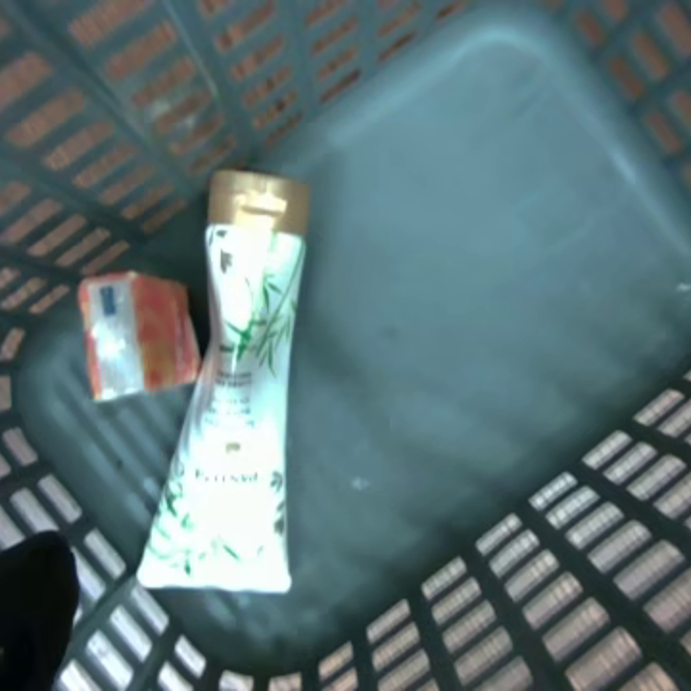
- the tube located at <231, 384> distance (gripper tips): 0.209 m.
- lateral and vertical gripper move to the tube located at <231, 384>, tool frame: Left by 0.075 m, down by 0.071 m.
